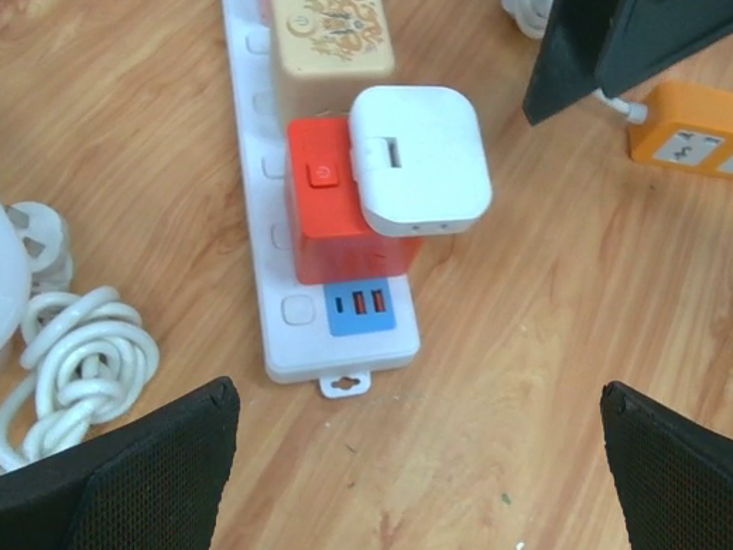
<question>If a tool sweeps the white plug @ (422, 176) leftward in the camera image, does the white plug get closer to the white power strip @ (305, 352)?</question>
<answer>yes</answer>
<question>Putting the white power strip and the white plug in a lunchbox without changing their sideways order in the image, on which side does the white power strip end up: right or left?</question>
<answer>left</answer>
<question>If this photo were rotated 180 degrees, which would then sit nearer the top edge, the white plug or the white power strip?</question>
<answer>the white power strip</answer>
